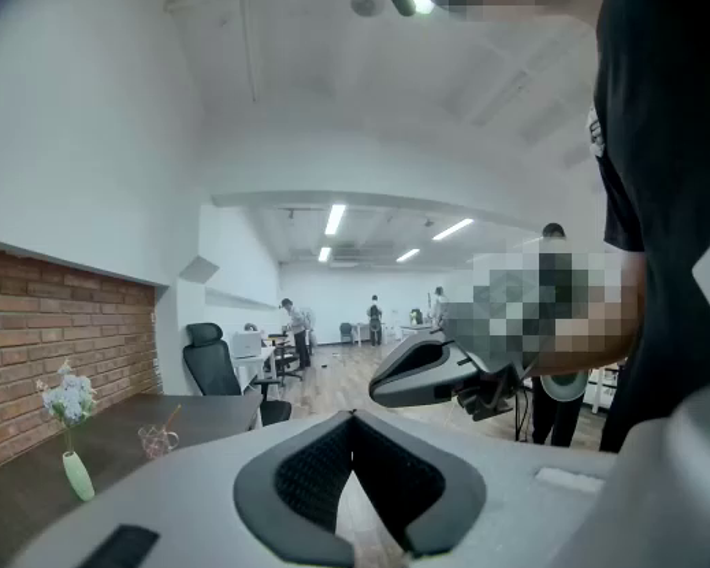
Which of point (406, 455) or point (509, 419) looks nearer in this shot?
point (406, 455)

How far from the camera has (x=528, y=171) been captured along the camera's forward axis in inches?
86.19

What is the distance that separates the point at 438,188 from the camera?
1.809 metres

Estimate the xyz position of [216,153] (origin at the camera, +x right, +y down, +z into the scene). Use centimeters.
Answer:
(-112.8, -110.1, 139.5)

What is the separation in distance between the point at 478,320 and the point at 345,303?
4898 mm

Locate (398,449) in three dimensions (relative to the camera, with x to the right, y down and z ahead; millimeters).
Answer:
(16, 60, 60)

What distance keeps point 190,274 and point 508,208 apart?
10.362ft

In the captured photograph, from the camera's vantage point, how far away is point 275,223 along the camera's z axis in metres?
3.835

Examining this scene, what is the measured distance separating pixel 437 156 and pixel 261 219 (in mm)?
3072

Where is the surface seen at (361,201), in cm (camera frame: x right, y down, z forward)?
(6.0, -72.1, 176.4)

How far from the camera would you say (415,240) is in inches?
197.35

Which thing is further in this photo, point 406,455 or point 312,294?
point 312,294

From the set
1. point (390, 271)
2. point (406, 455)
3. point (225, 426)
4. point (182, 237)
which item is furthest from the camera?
point (390, 271)

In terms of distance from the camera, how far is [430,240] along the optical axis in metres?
4.930

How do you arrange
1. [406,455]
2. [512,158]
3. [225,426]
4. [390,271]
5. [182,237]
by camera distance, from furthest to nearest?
[390,271] > [512,158] > [182,237] > [225,426] > [406,455]

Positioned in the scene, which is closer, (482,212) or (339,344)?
(482,212)

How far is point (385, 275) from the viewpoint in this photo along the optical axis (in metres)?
5.338

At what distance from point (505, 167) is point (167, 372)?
3868 mm

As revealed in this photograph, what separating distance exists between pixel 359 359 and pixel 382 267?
2394 millimetres

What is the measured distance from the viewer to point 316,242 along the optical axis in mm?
4829

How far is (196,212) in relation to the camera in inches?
48.11

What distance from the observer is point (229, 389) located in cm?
131.1

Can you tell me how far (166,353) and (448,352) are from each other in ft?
5.428
